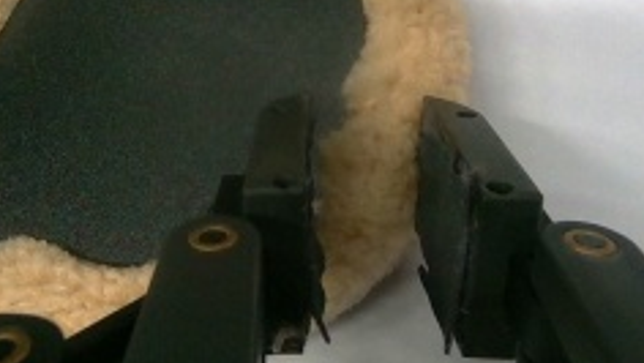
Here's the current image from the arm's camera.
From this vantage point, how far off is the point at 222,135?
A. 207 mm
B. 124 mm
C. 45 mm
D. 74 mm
B.
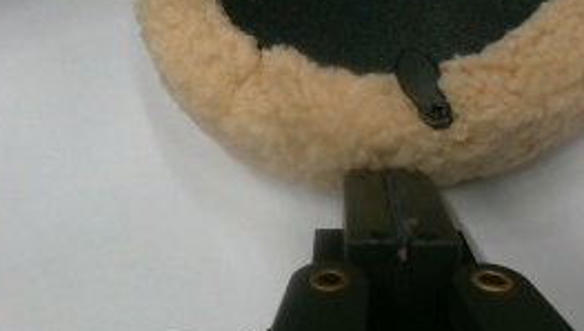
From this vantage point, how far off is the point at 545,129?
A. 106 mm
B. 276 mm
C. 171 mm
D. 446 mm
A.
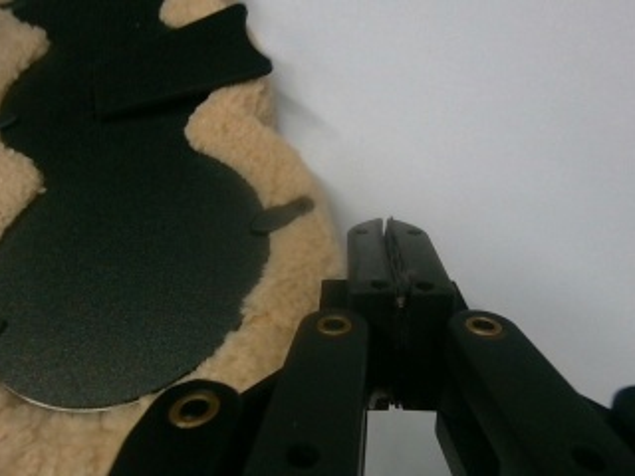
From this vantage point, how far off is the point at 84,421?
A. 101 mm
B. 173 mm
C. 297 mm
A.
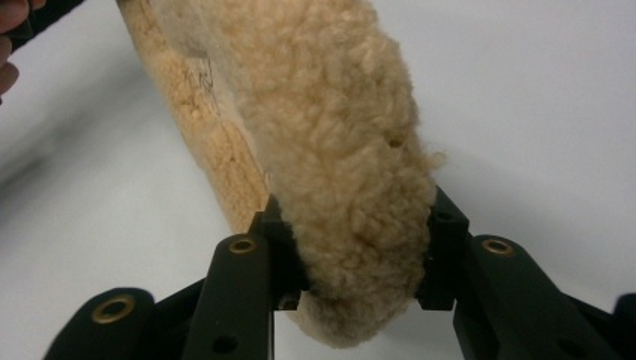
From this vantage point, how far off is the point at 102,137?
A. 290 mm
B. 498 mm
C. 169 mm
A.
